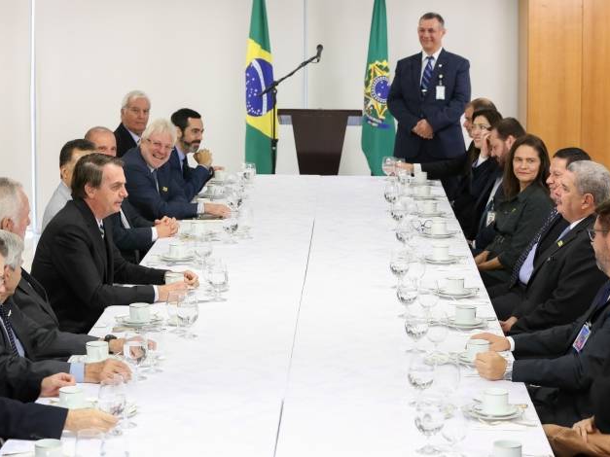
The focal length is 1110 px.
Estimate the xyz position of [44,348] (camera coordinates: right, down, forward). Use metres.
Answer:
(-0.91, 0.42, 3.88)

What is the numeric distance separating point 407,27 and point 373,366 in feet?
25.4

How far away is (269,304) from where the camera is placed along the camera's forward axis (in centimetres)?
412

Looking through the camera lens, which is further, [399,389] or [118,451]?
[399,389]

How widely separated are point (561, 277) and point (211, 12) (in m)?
7.09

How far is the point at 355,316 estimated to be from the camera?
3.95m

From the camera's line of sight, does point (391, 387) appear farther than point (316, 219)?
No

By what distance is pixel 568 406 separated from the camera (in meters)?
3.68

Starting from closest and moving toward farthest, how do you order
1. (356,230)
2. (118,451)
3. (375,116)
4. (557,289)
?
1. (118,451)
2. (557,289)
3. (356,230)
4. (375,116)

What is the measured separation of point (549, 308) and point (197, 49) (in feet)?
23.4

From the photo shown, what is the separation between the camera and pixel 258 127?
1032 cm

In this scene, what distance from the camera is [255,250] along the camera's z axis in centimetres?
522

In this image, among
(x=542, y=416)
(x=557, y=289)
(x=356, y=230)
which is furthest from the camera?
(x=356, y=230)

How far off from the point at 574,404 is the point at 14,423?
183 centimetres

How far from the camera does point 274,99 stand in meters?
8.66

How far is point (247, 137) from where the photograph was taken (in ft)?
34.0

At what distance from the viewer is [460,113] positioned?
8616mm

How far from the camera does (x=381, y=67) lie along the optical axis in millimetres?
10351

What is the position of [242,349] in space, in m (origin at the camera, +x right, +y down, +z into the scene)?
(-0.20, 0.38, 3.52)

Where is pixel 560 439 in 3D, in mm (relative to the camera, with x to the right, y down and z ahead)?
(776, 639, 3358)

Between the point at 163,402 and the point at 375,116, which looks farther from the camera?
the point at 375,116

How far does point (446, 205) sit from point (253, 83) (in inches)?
165

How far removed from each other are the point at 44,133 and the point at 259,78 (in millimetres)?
2241
